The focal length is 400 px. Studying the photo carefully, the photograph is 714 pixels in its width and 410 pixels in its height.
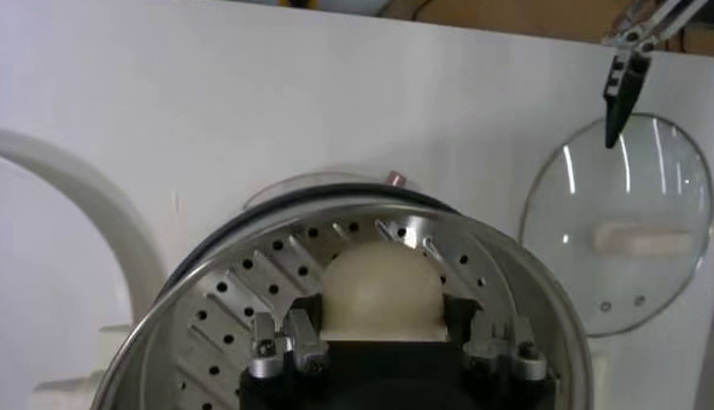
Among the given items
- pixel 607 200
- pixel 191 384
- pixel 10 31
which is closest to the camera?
pixel 191 384

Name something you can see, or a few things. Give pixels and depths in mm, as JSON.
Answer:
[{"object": "bun", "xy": [382, 288], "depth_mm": 216}, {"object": "cover", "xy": [626, 229], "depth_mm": 448}, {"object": "steamer", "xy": [217, 324], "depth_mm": 263}]

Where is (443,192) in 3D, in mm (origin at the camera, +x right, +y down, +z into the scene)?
(95, -14, 433)

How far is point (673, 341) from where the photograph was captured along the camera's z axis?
1.774 ft

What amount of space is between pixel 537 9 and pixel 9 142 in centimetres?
123.2

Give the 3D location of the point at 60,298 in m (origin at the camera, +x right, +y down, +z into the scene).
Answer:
(-0.271, 0.086, 0.363)

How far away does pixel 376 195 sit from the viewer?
0.23m

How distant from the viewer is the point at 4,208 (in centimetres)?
34.3

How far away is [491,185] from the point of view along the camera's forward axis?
0.45m

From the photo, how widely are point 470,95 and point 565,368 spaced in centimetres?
28.3

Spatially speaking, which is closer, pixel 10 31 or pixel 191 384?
pixel 191 384

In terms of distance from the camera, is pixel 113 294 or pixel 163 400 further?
pixel 113 294

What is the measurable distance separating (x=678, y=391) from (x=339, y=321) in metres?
0.63

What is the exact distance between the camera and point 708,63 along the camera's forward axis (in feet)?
1.56

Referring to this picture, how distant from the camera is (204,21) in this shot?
36.3 cm

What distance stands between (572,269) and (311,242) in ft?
1.23

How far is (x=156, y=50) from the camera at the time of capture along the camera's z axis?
1.173 ft

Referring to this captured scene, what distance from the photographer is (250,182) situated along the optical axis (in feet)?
1.29
